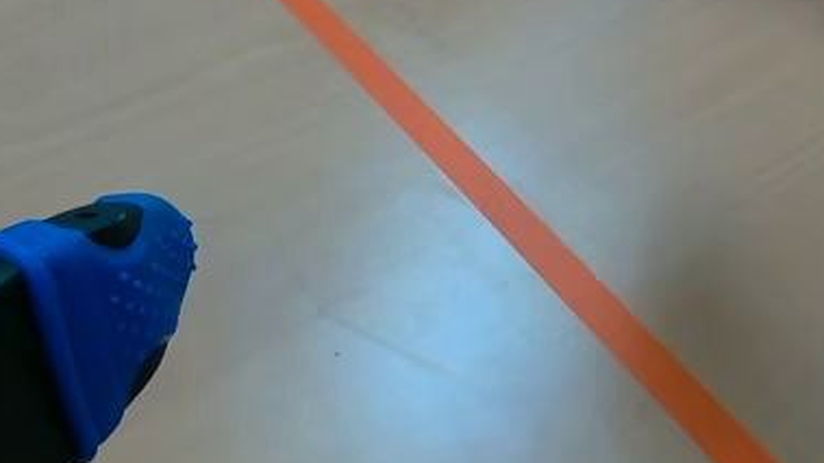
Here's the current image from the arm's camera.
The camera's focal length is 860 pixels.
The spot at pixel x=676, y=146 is 0.0 cm above the work surface.
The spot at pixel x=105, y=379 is 21.6 cm above the work surface.
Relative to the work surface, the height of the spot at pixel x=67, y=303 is 22.8 cm.
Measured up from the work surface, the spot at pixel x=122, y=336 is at 21.8 cm.
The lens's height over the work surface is 30.7 cm.
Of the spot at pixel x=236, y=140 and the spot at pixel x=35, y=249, the spot at pixel x=236, y=140 is lower.
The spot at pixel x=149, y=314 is 21.5 cm above the work surface.
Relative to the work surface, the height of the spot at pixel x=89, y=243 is 22.9 cm.
